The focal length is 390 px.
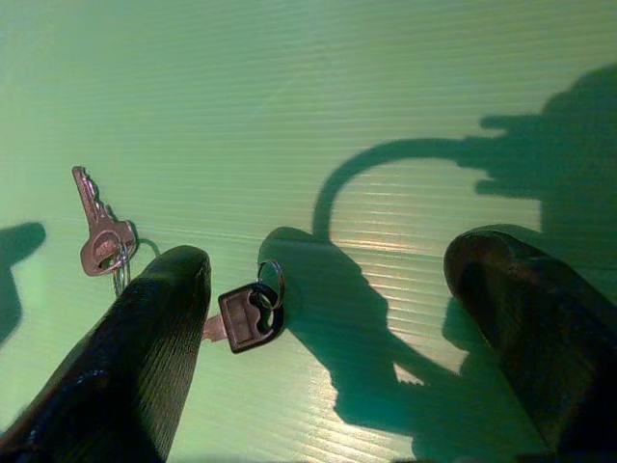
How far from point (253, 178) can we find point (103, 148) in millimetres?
73

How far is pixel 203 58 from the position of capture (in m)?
0.14

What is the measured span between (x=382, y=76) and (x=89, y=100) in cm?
12.4

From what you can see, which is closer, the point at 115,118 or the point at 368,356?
the point at 368,356

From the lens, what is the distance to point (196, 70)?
5.65 inches

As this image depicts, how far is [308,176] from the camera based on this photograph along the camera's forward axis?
12.3cm

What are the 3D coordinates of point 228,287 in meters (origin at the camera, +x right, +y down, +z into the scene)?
(-0.027, 0.019, 0.129)

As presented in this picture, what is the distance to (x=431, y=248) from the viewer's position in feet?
0.35

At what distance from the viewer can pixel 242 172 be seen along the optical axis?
0.13 m

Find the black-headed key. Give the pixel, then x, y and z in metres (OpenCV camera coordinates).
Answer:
[246,315], at (-0.019, 0.026, 0.118)

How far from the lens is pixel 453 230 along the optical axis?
0.348ft

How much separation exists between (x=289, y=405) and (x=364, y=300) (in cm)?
4.0

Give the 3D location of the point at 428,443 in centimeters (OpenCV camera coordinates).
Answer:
(3.2, 5.7, 10.4)

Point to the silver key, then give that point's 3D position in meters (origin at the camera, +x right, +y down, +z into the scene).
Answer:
(100, 236), at (-0.081, 0.003, 0.152)

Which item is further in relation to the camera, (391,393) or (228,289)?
(228,289)

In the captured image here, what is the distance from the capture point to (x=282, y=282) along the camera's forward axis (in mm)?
121

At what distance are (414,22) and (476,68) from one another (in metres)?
0.02

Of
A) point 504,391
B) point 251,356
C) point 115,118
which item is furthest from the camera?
point 115,118

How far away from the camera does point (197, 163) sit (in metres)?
0.14
